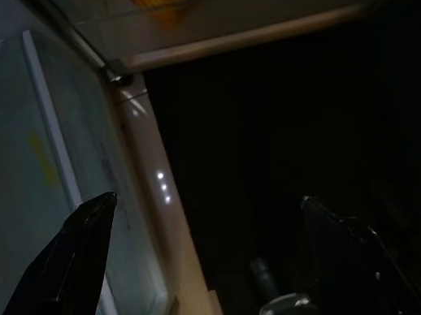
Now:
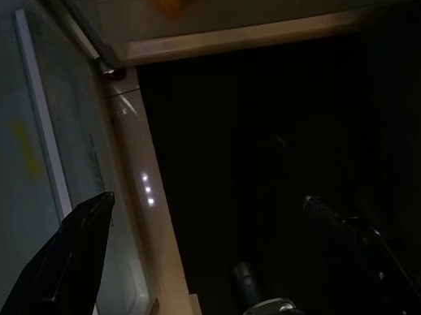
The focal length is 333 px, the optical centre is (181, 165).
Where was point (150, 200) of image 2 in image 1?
[164, 202]
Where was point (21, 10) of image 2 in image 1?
[27, 31]
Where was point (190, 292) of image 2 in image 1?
[209, 289]
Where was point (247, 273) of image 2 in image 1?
[264, 268]
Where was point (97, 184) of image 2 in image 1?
[111, 191]
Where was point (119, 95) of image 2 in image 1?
[128, 100]
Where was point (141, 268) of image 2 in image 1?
[159, 268]
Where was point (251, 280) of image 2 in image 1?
[268, 275]
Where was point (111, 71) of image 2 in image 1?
[118, 78]
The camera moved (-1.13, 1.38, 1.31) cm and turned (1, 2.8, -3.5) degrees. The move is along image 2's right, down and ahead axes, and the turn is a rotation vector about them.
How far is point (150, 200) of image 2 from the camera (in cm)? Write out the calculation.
Match in image 1: (164, 202)
Lens distortion: small
Corrected for the turn = (164, 202) rotated by (-1, -2.8, 3.5) degrees = (145, 206)
Disparity in y = 206 - 200 = 6 px, too small to triangulate
Depth ≈ 72.9 cm
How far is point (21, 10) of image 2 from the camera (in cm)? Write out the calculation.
Match in image 1: (27, 31)
Lens distortion: small
Corrected for the turn = (27, 31) rotated by (-1, -2.8, 3.5) degrees = (17, 25)
Disparity in y = 25 - 10 = 15 px
Pixels from centre = 25 - 165 = -140 px
Depth = (focal length * move down - pixels from centre * move ahead) / disparity = (333 * 1.38 - (-140) * 1.31) / 15 = (459.54 - (-183.4)) / 15 = 642.94 / 15 = 42.9 cm
